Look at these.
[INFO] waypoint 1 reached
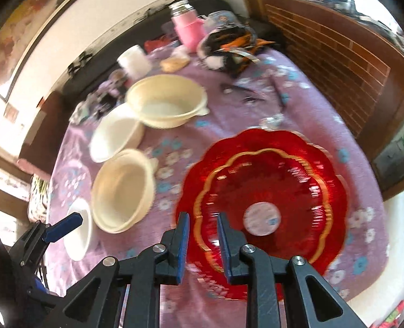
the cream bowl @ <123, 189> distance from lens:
296 mm.
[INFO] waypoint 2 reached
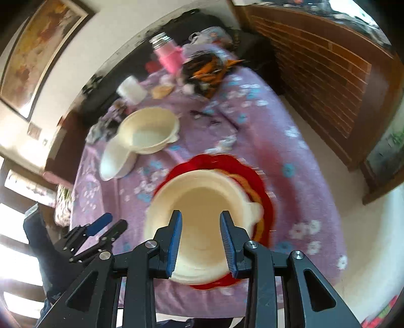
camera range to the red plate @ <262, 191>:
193 mm.
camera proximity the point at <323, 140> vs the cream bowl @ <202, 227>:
The cream bowl @ <202, 227>.
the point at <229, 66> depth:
345 mm.
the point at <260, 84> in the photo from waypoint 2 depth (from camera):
312 mm.
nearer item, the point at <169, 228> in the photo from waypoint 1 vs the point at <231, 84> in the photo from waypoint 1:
The point at <169, 228> in the photo from waypoint 1.
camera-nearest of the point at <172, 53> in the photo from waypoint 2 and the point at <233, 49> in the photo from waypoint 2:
The point at <172, 53> in the photo from waypoint 2.
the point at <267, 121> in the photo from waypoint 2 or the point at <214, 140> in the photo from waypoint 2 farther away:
The point at <214, 140> in the photo from waypoint 2.
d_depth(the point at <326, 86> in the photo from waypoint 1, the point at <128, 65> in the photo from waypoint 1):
239 mm.
